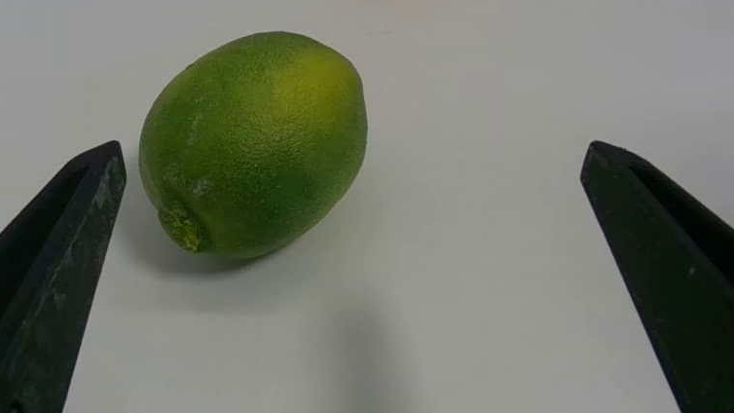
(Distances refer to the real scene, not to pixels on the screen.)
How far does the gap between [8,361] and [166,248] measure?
0.15 m

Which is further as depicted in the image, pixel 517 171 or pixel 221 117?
pixel 517 171

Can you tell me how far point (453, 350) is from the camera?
0.641ft

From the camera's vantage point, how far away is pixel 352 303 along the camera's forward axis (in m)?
0.20

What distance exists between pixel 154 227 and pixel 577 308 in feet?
0.47

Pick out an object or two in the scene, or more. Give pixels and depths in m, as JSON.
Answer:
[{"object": "green lime", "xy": [252, 142], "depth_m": 0.173}]

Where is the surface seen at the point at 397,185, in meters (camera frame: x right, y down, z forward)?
(0.011, -0.008, 0.240)

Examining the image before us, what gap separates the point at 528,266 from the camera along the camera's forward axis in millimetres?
219

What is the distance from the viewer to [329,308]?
0.20m

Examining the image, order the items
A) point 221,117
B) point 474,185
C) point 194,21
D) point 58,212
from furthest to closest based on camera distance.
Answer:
point 194,21 → point 474,185 → point 221,117 → point 58,212

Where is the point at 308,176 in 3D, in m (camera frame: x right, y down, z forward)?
(-0.018, -0.009, 0.184)

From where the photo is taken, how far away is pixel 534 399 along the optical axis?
0.19 metres

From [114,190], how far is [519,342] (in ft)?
0.44

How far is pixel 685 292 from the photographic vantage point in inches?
3.82

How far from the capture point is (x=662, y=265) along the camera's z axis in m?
0.10

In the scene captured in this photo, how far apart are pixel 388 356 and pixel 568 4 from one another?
0.23 metres

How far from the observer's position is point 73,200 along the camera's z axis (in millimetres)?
99

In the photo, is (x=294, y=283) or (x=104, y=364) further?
(x=294, y=283)
